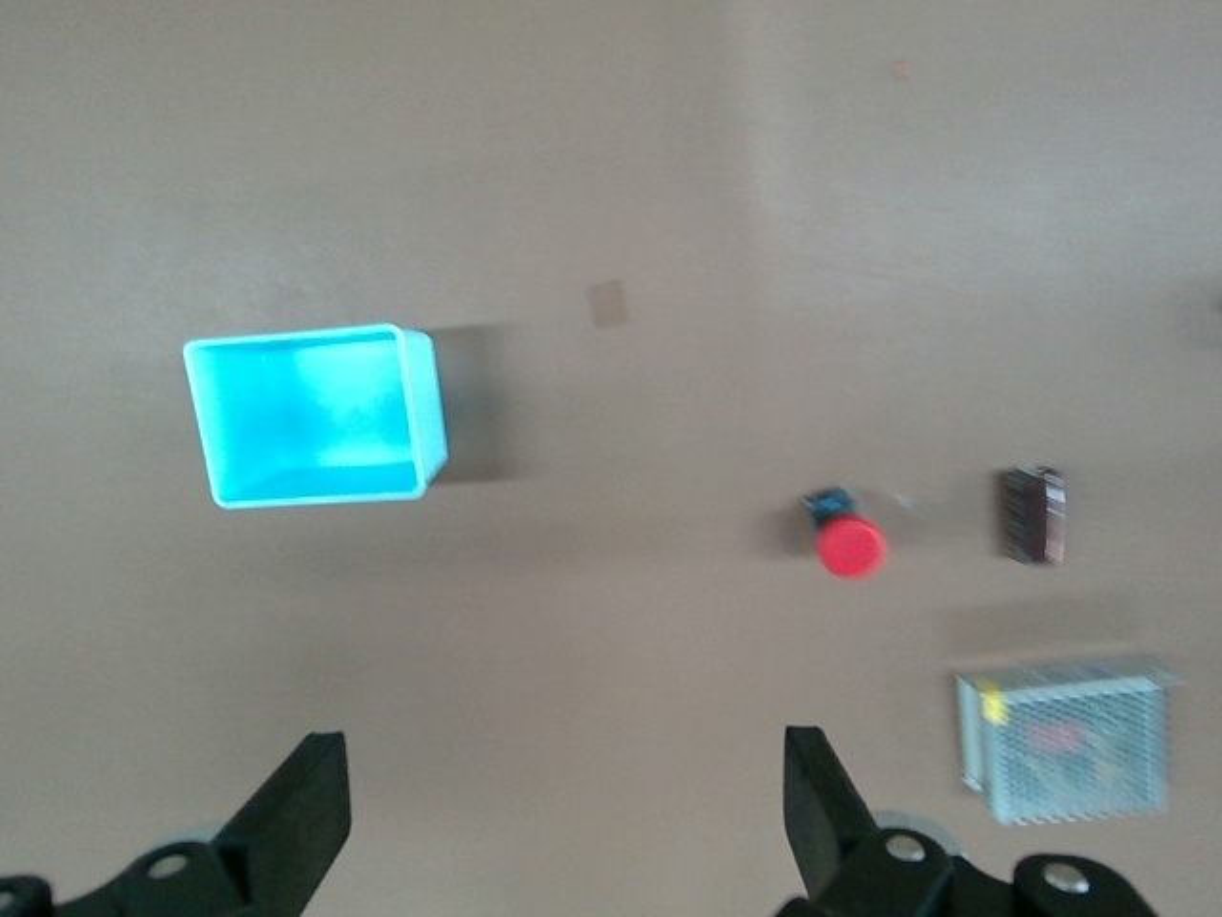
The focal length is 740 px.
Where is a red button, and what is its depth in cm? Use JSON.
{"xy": [850, 545], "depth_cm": 44.7}
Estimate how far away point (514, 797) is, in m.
0.597
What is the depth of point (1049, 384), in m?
0.488
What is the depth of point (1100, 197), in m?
0.461
